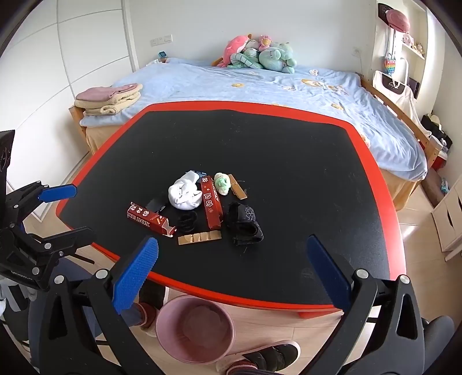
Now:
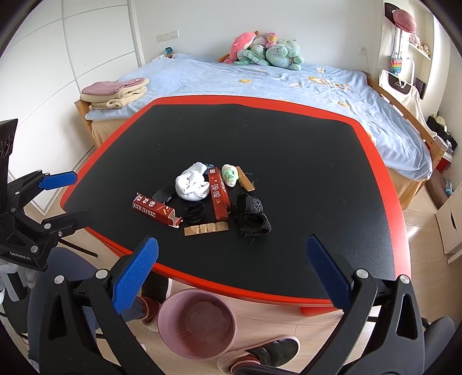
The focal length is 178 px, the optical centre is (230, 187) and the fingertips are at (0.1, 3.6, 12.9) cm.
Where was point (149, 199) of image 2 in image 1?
[143, 208]
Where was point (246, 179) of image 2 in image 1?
[238, 187]
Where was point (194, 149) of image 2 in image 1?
[188, 156]
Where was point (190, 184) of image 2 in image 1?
[183, 194]
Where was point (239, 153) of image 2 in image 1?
[232, 160]
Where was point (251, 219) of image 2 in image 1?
[243, 228]
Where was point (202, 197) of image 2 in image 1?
[195, 206]
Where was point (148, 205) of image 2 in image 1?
[142, 215]
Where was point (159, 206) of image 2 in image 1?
[153, 216]
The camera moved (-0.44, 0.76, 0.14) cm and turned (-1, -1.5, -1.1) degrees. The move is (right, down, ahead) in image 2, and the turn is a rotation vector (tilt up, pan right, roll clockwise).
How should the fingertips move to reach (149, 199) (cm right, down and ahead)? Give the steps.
Same point in image 1: (143, 208)
Lens distortion: small
Corrected for the turn = (143, 208) rotated by (1, 1.5, 1.1) degrees = (149, 203)
Shift in y = 203 − 199 = 4 px, too small to triangulate
Depth by eye ≈ 25.4 cm
Right of the camera ≈ -12.6 cm
Down from the camera ≈ 1.9 cm
Offset = (right, down, depth) − fingertips = (-12.6, 1.9, 25.4) − (0.1, 3.6, 12.9) = (-12.7, -1.7, 12.5) cm
Between the fingers? no
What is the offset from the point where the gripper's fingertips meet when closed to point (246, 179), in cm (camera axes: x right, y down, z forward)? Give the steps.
Same point in image 1: (238, 187)
Lens distortion: small
Corrected for the turn = (238, 187) rotated by (1, 1.5, 1.1) degrees = (243, 184)
Shift in y = 184 − 179 = 5 px, too small to triangulate
Depth by eye ≈ 27.9 cm
Right of the camera = (x − centre x) × depth ÷ focal length = (246 − 230) × 27.9 ÷ 178 = 2.5 cm
Down from the camera = (y − centre y) × depth ÷ focal length = (179 − 187) × 27.9 ÷ 178 = -1.3 cm
Offset = (right, down, depth) − fingertips = (2.5, -1.3, 27.9) − (0.1, 3.6, 12.9) = (2.4, -4.9, 15.0) cm
Between the fingers? no
